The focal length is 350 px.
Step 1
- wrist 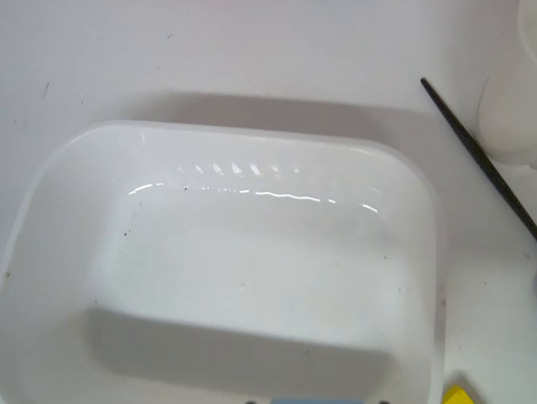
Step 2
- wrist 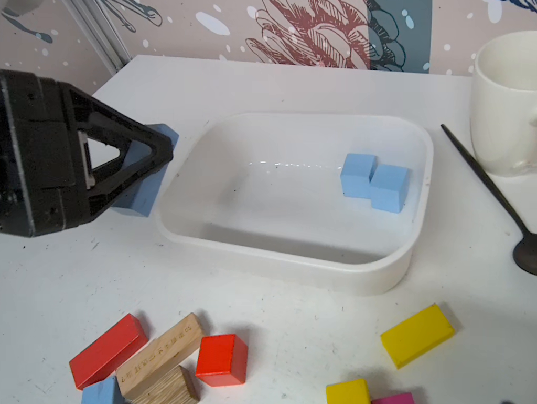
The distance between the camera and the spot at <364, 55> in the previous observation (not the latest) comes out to 11.6 inches.
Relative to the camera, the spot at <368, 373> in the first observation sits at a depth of 8.6 inches.
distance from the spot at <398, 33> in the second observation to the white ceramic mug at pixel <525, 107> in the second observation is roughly 10.5 inches
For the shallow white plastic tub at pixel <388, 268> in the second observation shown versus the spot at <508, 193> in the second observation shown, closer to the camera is the shallow white plastic tub at pixel <388, 268> in the second observation shown.
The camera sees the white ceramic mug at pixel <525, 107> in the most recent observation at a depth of 9.9 inches.
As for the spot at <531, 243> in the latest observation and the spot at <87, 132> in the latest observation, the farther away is the spot at <531, 243> in the latest observation.
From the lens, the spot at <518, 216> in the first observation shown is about 8.9 inches away.
